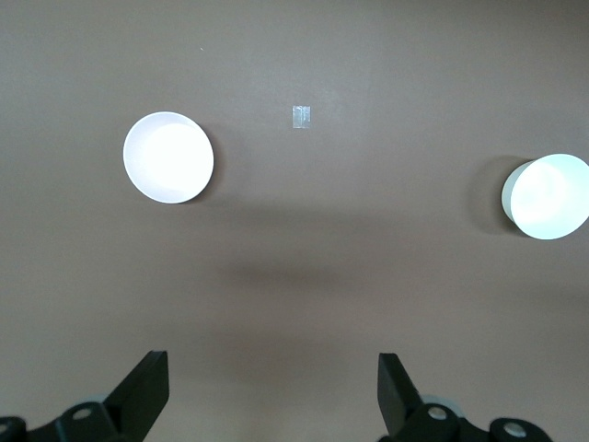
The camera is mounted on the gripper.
Compute the depth of the surface at [128, 400] in camera coordinates. Tell me briefly.
It's roughly 115 millimeters from the lens.
In three-dimensional space, how far apart are the surface at [206, 226] and the surface at [418, 124]? Tell me briefly.
Around 343 millimeters.
Tell me how far into the scene the surface at [418, 324] sits, measured from the camera. Tell me briefly.
It's 575 millimeters away.
How far away from the viewer does the surface at [418, 124] sit? Tell me briefly.
The surface at [418, 124] sits about 504 millimeters away.
